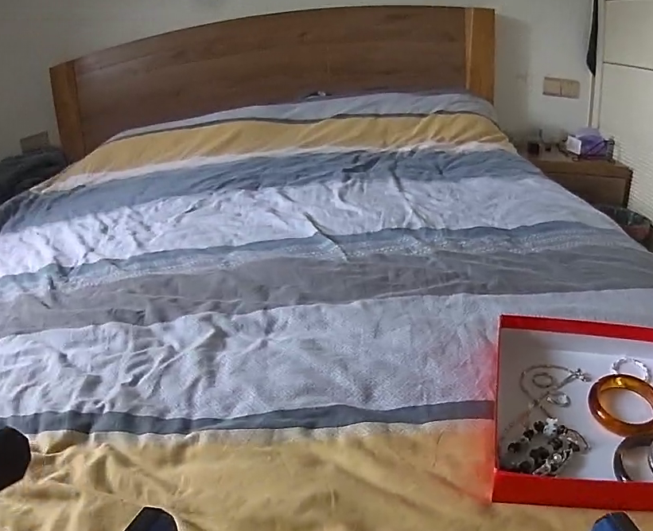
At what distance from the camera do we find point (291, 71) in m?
1.85

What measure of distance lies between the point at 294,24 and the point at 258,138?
0.61 metres

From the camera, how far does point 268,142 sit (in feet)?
5.04

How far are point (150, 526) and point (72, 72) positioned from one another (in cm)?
225.3

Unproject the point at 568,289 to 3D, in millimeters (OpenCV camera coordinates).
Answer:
(308, 21, 576)

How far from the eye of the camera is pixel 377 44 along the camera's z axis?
1.81 meters

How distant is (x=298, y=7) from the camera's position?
179.9 cm

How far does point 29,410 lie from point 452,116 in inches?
58.45

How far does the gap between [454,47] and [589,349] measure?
1.68 meters

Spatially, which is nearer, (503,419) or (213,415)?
(503,419)

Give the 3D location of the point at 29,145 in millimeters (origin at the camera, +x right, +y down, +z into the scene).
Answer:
(-1402, -640, 1984)

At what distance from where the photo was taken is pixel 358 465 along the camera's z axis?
358 millimetres

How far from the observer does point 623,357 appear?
43.4 centimetres

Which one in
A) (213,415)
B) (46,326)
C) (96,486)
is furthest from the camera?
(46,326)

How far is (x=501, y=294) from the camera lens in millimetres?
571

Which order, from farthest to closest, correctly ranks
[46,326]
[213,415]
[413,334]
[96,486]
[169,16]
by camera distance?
[169,16]
[46,326]
[413,334]
[213,415]
[96,486]

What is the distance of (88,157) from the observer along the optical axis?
1.62 metres

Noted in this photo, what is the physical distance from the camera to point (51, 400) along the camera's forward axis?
0.47m

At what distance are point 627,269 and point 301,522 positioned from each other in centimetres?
58.3

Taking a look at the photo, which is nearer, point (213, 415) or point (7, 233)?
point (213, 415)

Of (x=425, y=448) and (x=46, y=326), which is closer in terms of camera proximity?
(x=425, y=448)

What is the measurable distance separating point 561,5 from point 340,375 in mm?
2040

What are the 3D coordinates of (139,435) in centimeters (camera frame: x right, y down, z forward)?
(-17.7, 14.8, 41.3)
